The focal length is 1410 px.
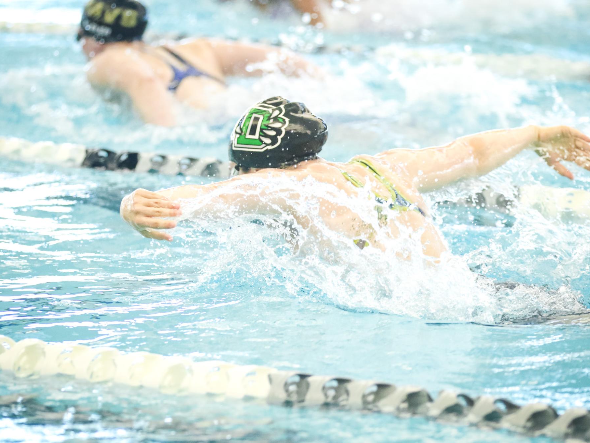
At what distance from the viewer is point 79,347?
4.59m

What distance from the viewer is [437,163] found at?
5514 millimetres

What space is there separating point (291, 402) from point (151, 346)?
0.81 m

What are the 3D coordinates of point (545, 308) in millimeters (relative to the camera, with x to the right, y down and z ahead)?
(898, 311, 5053)

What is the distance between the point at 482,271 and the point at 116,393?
6.63 ft

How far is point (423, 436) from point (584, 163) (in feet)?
7.80

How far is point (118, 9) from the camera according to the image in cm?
936

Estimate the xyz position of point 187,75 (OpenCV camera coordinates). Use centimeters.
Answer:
(-73, -99, 960)

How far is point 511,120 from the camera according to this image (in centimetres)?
1009

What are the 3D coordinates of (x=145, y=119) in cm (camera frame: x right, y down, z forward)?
(-99, -67, 931)

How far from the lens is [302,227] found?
4879 millimetres

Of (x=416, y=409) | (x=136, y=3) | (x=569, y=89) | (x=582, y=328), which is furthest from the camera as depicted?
(x=569, y=89)

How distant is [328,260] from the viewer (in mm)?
5031

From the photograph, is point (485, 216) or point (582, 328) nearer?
point (582, 328)

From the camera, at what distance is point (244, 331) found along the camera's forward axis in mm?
4926

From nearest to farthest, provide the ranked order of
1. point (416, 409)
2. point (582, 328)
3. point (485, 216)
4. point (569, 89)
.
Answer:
1. point (416, 409)
2. point (582, 328)
3. point (485, 216)
4. point (569, 89)

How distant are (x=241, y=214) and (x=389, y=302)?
713 millimetres

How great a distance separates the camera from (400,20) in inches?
693

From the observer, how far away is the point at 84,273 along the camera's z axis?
5979 millimetres

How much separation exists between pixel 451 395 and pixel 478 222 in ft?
10.7

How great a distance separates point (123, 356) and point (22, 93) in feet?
23.5

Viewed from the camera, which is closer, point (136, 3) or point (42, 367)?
point (42, 367)

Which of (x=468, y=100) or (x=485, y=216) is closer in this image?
(x=485, y=216)
